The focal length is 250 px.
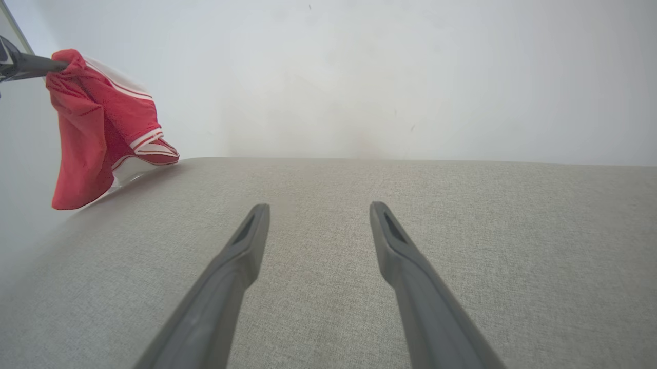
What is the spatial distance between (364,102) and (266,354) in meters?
0.499

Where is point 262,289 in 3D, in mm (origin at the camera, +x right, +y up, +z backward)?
(-58, -75, -217)

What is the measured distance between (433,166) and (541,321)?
0.245 metres

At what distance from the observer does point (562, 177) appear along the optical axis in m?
0.293

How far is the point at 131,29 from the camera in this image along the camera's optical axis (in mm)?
659

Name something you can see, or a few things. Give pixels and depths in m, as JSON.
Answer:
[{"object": "garment", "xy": [93, 134], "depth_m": 0.377}, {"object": "pale wall", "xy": [359, 77], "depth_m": 0.515}]

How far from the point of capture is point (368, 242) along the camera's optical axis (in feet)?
0.792

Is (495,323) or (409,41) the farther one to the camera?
(409,41)

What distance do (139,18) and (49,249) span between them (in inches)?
24.77

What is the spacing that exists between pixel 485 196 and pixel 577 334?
0.522 feet

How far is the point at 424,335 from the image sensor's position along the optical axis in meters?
0.061

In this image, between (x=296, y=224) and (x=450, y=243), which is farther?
(x=296, y=224)

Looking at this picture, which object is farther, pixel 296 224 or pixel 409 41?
pixel 409 41

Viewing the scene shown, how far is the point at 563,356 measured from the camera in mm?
140

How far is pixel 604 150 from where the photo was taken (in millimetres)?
416

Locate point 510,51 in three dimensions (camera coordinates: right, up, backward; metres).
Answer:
(0.298, 0.250, -0.403)

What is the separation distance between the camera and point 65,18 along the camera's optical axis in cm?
71.6

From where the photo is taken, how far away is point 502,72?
0.422 m
